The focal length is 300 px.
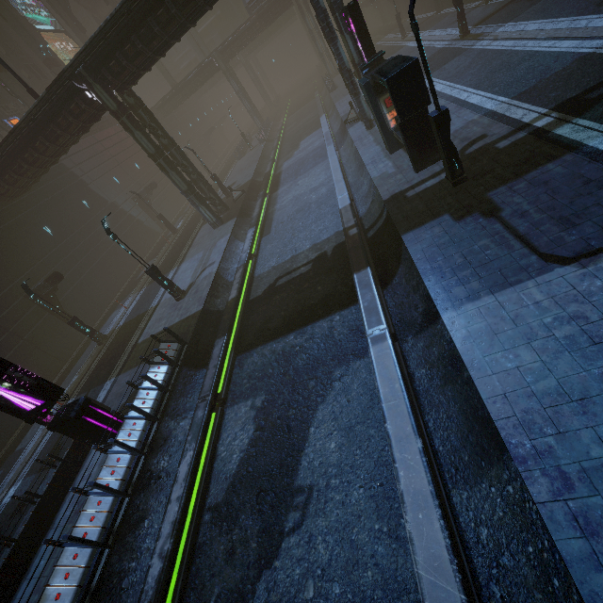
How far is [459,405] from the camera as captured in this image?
20.9 feet

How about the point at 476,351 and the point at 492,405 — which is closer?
the point at 492,405

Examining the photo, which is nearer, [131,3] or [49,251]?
[131,3]

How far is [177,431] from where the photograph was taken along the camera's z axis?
428 inches

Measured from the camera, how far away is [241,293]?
15969 mm

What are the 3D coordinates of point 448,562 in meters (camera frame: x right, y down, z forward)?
(2.28, 4.03, 4.66)

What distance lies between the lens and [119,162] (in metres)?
36.1

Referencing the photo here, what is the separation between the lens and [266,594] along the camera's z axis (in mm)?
6383

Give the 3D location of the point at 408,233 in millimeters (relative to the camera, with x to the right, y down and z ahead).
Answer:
(3600, -2299, 10148)

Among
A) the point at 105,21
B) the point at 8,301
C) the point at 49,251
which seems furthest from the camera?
the point at 49,251

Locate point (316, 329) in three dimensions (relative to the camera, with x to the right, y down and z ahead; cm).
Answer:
(54, 103, 1118)

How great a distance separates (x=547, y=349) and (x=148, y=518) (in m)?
11.1

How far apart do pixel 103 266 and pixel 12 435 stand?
50.3 ft

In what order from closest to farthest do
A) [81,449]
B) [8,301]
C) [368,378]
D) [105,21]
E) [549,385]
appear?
[549,385] < [368,378] < [81,449] < [105,21] < [8,301]

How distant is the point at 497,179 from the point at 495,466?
331 inches

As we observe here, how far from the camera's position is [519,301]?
6430mm

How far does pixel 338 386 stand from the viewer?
29.2ft

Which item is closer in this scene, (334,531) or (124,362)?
(334,531)

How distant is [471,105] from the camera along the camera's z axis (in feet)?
45.7

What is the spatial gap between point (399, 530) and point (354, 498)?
1.10 meters

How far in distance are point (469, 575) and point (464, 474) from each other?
4.85ft

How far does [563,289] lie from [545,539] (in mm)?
4453

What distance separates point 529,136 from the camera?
395 inches
